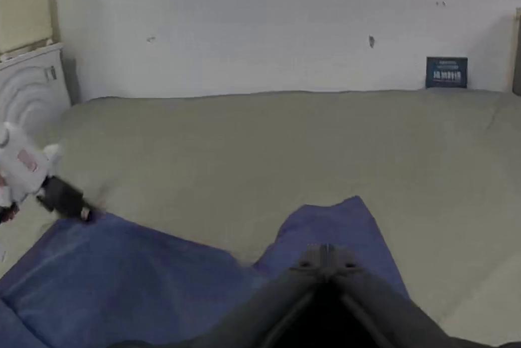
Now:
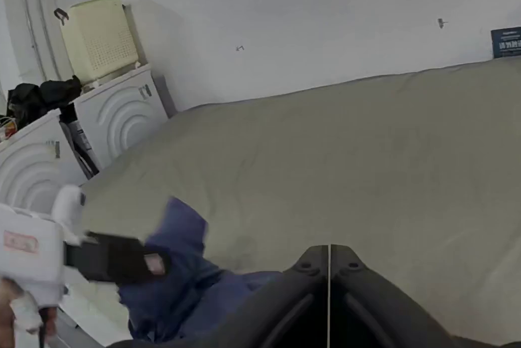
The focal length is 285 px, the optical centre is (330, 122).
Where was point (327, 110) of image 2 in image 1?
[220, 126]
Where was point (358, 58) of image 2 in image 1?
[274, 68]
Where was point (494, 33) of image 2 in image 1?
[429, 61]
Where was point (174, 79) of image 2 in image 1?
[84, 63]
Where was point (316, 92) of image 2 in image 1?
[221, 100]
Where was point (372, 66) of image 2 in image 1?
[289, 79]
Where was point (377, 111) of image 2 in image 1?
[274, 135]
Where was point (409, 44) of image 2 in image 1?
[333, 60]
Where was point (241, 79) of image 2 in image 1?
[149, 74]
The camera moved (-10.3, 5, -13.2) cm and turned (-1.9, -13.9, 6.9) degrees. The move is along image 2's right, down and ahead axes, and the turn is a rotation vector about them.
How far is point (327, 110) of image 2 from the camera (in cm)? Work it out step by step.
Same point in image 1: (220, 126)
Lens distortion: too large to triangulate
Estimated depth ≈ 96.0 cm
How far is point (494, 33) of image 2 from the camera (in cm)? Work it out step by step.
Same point in image 1: (429, 61)
Lens distortion: too large to triangulate
Estimated depth ≈ 107.8 cm
